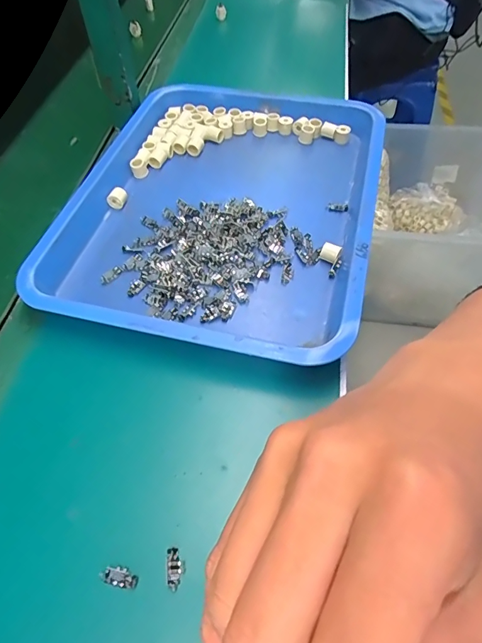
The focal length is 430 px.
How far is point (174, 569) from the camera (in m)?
0.306
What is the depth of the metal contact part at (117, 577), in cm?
30.7
